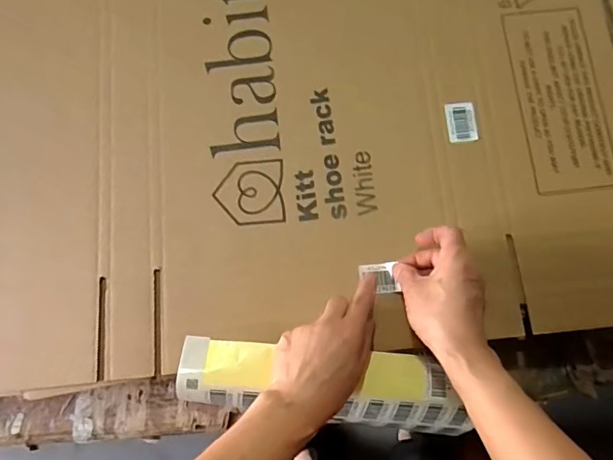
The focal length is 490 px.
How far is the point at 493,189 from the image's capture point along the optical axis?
1.632 ft

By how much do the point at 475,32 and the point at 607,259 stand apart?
284 millimetres

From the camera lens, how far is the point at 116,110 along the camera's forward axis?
0.562 m

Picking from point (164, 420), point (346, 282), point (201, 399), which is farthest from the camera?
point (164, 420)

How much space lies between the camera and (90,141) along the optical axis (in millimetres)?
557

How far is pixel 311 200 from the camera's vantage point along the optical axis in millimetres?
518

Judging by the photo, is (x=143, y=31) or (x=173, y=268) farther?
(x=143, y=31)

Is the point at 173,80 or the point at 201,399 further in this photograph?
the point at 173,80

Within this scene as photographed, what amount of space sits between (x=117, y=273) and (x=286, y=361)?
21.4 centimetres

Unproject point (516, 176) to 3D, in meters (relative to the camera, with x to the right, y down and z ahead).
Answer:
(0.220, -0.056, 0.497)

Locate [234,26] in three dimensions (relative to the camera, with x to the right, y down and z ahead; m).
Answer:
(-0.083, -0.236, 0.572)

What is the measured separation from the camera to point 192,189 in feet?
1.746

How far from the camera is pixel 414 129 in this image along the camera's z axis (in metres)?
0.523

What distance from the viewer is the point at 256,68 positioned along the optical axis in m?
0.557

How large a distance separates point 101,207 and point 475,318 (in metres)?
0.397

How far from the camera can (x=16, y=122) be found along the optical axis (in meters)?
0.564

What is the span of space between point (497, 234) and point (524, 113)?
0.138 metres

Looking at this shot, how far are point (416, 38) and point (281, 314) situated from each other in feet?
1.117

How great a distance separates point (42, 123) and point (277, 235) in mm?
295

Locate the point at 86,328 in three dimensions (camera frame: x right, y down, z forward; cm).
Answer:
(-22.0, 9.8, 50.5)

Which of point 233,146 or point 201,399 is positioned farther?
point 233,146

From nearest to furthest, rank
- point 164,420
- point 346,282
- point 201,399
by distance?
point 201,399 → point 346,282 → point 164,420

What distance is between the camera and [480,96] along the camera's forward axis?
521mm
